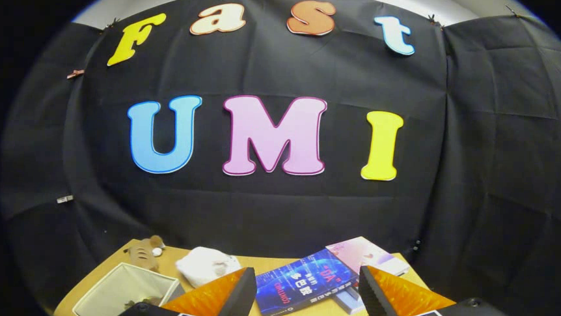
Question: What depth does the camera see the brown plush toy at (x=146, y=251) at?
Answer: 58.3 cm

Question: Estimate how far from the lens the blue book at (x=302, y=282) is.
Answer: 45.9 cm

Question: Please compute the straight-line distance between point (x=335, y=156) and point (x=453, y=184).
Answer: 54.6 cm

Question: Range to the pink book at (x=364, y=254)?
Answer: 53.5 cm

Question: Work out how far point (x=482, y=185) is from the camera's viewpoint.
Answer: 54.1 cm

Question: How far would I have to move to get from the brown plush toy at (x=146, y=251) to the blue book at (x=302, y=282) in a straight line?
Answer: 55.7 cm

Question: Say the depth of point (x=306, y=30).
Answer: 69.8 cm

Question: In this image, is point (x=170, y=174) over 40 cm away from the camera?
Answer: Yes

